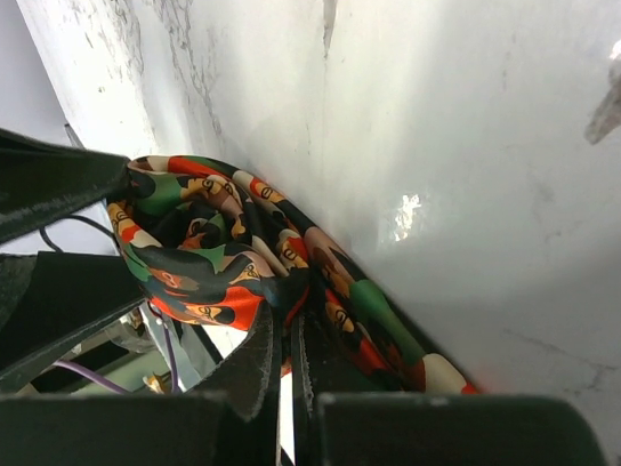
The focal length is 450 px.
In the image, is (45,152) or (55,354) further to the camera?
(55,354)

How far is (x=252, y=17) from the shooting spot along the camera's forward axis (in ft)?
0.356

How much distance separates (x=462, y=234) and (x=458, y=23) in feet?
0.114

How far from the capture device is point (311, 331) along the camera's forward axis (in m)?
0.111

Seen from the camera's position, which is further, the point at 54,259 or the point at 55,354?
the point at 54,259

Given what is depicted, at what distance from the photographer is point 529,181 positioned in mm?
66

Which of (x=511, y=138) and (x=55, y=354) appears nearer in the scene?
(x=511, y=138)

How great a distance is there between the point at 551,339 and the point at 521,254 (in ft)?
0.051

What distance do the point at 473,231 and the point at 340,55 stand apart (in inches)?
1.66

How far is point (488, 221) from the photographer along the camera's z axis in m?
0.075

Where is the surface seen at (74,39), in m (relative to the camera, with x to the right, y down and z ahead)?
(-0.167, -0.137, 0.313)

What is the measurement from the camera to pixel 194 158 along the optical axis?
0.156 m

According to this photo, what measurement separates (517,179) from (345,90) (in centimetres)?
4.0

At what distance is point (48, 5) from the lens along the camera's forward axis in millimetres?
345

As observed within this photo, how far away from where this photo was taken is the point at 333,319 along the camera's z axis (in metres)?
0.119

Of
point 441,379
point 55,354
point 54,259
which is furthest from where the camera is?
point 54,259

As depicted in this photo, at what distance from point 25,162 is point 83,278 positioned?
6.3 centimetres

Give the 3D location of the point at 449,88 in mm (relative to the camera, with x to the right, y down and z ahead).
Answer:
(21, -22, 70)

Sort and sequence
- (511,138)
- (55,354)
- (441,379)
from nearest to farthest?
(511,138) < (441,379) < (55,354)

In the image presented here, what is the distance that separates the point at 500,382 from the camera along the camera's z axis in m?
0.089

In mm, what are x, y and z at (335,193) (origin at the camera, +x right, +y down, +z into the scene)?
(6, -10, 111)

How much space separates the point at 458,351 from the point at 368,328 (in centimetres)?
2.4

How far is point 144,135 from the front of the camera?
10.11 inches
